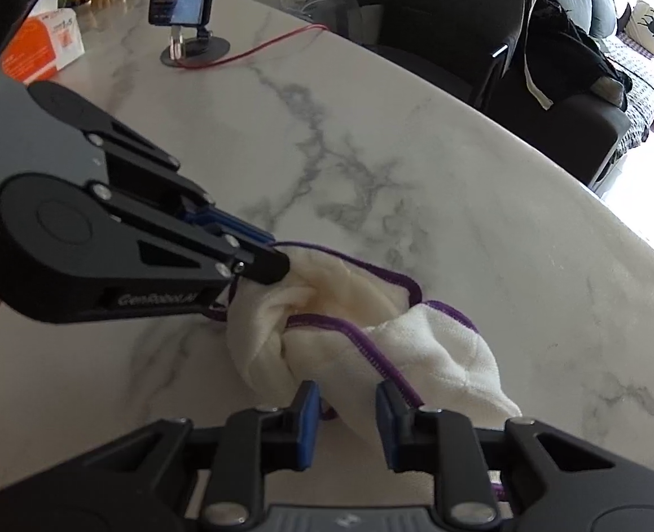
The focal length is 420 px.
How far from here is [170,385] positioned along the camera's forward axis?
218 mm

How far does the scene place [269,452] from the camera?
3.47 inches

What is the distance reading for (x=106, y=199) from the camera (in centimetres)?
12.4

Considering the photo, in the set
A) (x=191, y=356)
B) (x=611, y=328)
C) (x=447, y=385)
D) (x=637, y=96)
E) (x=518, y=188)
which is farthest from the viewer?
(x=637, y=96)

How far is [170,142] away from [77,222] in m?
0.259

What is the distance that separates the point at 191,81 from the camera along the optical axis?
39.6cm

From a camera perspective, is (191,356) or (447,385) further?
(191,356)

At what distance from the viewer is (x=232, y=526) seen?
5.2 centimetres

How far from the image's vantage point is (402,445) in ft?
0.290

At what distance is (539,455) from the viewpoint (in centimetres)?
6.8

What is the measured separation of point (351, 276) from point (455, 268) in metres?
0.104

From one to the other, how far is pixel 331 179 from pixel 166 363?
0.180 m

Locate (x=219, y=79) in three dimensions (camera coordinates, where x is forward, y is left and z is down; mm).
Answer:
(400, 113, -195)

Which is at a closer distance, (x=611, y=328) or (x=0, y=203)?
(x=0, y=203)

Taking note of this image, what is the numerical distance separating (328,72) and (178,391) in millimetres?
352

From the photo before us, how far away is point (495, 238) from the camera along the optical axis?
11.63 inches

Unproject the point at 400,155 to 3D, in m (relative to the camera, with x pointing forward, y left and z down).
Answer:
(0.342, -0.061, -0.094)

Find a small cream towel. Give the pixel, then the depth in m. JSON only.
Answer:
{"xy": [429, 352], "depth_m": 0.161}
